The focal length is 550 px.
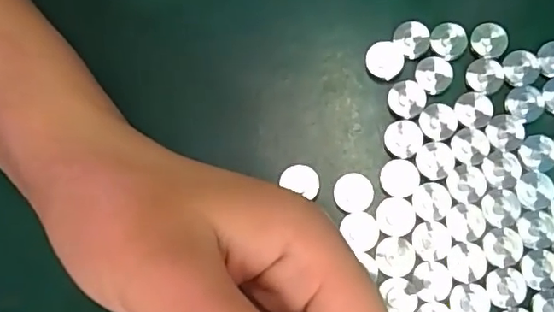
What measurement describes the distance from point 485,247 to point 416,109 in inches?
2.42

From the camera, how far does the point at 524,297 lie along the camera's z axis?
0.20m

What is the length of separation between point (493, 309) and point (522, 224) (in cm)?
3.5

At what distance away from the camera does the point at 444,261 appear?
0.20 meters

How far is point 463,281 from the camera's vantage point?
7.91 inches

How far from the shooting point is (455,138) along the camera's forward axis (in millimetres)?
216

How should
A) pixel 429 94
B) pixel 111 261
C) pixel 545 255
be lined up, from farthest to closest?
pixel 429 94, pixel 545 255, pixel 111 261

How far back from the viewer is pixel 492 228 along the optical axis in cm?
20.5

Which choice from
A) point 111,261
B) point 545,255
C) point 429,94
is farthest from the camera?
point 429,94

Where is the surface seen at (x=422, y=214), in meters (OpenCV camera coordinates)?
(0.057, 0.023, 0.210)

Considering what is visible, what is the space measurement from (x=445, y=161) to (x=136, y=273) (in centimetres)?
13.3

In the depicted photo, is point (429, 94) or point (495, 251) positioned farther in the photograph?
point (429, 94)

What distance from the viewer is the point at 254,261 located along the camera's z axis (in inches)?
5.69

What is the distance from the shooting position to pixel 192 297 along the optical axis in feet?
0.41

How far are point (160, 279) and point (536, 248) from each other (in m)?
0.15

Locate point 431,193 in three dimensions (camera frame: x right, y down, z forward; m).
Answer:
(0.062, 0.015, 0.212)

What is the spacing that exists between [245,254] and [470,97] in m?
0.13

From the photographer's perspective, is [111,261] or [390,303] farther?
[390,303]

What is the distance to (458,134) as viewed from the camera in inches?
8.52

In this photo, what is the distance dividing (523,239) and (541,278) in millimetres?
16

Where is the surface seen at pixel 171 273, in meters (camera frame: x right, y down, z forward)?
(-0.023, 0.026, 0.127)

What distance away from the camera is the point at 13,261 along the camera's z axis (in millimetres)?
222

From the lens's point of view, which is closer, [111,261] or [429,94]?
[111,261]
